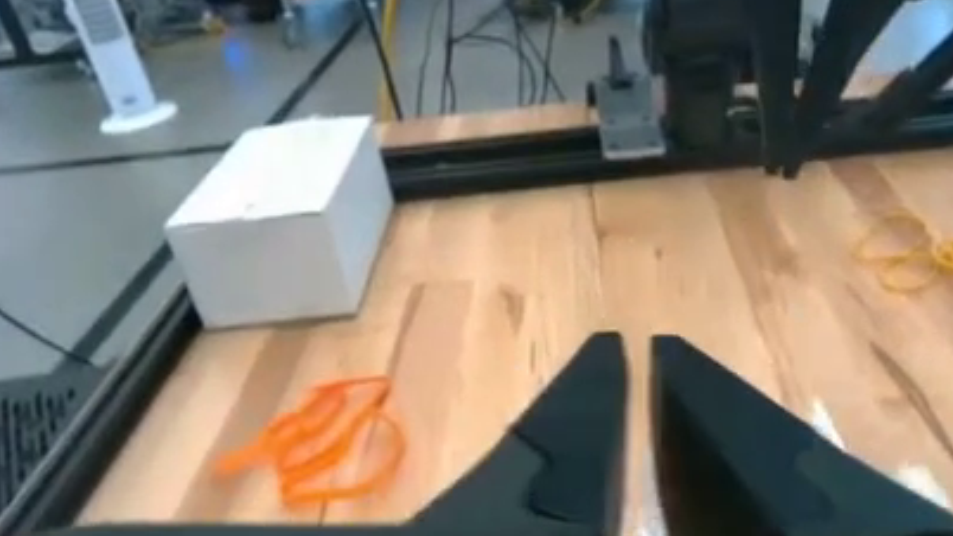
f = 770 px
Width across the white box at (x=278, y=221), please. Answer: 16.2cm.
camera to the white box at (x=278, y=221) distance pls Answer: 46.4cm.
